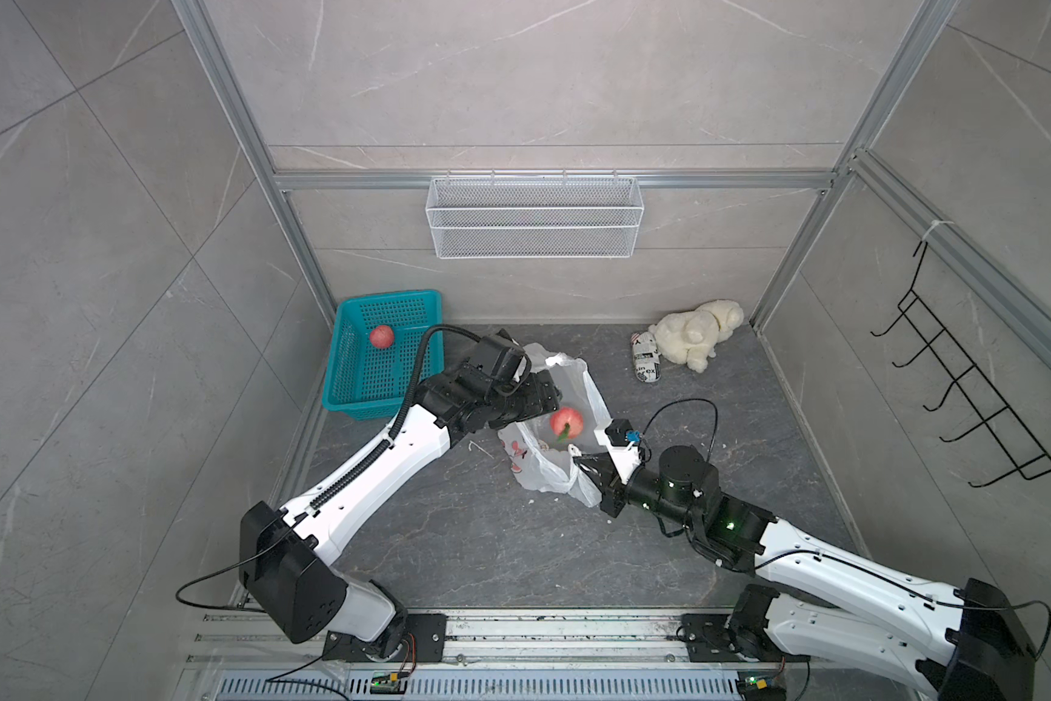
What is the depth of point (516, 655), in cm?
74.5
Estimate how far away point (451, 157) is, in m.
0.906
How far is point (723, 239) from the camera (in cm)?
106.6
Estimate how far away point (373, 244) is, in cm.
106.8
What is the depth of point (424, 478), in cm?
94.6
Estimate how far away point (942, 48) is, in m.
0.732
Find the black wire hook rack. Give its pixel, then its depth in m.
(993, 413), 0.638 m
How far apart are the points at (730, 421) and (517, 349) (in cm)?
67.8
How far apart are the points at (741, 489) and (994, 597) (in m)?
0.508
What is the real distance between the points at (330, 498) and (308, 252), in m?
0.806
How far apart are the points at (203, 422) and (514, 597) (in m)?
0.632
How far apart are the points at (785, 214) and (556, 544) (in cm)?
89.4
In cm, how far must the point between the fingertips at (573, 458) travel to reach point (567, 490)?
5.8
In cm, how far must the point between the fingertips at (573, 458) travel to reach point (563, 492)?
6.5
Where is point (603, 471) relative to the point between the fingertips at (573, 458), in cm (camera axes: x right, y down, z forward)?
3.8, 0.5, -6.7
